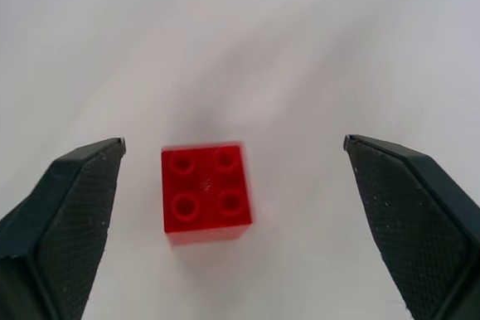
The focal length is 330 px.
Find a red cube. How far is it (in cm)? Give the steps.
Pixel: (205, 191)
Edges: (163, 196), (247, 190)
Apparent size = sqrt((247 - 163)^2 + (196 - 190)^2) = 84 px
True size ≈ 3.1 cm
Depth = focal length * true size / apparent size = 330 * 3.1 / 84 = 12.2 cm
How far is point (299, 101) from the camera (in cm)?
18.1
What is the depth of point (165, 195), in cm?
12.0
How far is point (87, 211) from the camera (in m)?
0.074
